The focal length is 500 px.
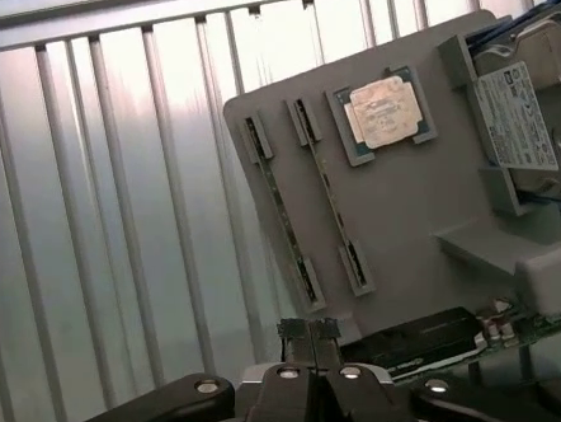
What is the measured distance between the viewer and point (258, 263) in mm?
378

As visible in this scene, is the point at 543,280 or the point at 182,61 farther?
the point at 182,61

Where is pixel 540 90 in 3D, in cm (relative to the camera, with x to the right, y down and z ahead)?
(13.5, -6.2, 25.4)

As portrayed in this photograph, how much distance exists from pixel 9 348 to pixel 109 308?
0.084 meters

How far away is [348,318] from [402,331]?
0.147ft

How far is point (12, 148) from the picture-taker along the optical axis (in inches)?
14.56

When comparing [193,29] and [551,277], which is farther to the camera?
[193,29]

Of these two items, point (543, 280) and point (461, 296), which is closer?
point (543, 280)

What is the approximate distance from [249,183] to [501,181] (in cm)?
17.5

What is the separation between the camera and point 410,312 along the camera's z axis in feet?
1.217

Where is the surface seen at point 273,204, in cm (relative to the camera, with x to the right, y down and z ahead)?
(-0.5, -0.5, 35.8)

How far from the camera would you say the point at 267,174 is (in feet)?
1.132

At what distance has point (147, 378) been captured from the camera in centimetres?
38.8

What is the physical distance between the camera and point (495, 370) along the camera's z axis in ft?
1.264

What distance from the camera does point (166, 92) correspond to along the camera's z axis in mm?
366

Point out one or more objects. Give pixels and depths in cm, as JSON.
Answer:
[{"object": "graphics card", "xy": [444, 337], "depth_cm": 30.7}, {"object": "grey holder", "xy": [411, 212], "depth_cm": 36.5}]

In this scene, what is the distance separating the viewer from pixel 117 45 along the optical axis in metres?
0.362

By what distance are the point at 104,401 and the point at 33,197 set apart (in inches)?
6.45
